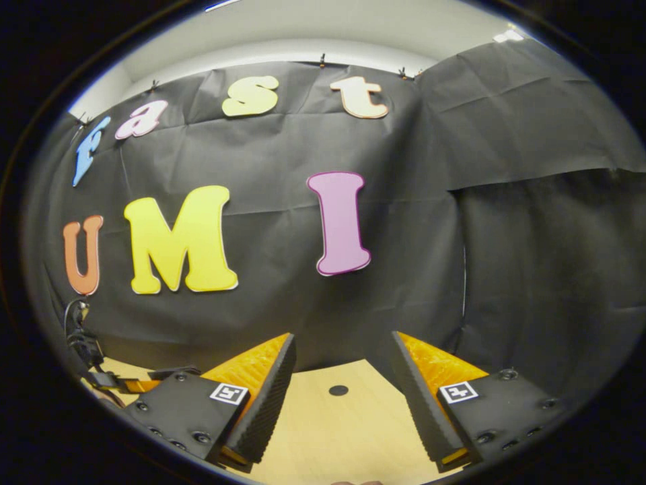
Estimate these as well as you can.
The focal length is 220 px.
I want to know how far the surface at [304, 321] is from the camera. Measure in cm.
Approximately 55.8cm.
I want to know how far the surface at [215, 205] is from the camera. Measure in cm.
Approximately 51.6cm.
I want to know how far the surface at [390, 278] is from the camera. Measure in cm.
Approximately 63.3cm.
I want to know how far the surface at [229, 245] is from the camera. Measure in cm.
Approximately 51.4cm.
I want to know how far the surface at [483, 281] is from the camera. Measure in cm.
Approximately 58.3cm.
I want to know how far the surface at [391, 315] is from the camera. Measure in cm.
Approximately 63.9cm.
